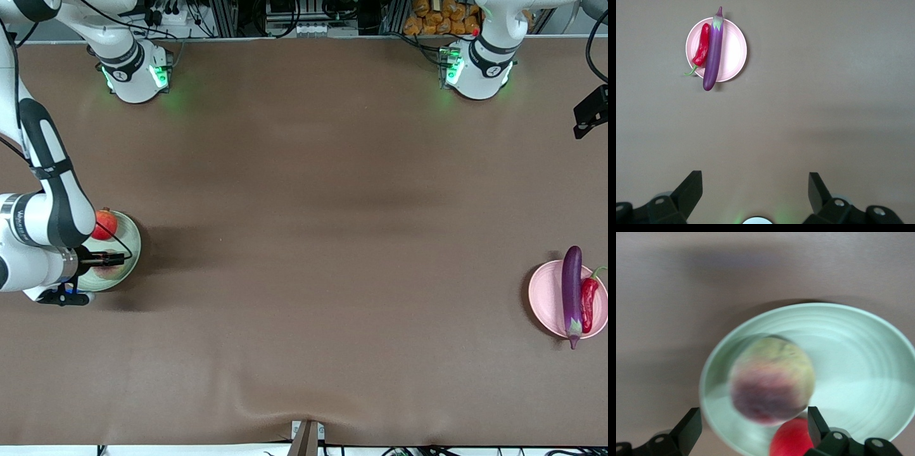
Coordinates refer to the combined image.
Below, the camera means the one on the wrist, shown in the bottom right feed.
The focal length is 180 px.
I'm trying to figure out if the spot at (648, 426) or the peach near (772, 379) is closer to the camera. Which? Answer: The peach near (772, 379).
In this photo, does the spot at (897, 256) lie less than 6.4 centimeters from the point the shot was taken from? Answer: No.
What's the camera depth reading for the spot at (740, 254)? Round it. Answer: 15 centimeters.
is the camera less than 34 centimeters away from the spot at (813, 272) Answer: Yes.
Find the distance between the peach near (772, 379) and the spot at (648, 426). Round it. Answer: 23 centimeters.
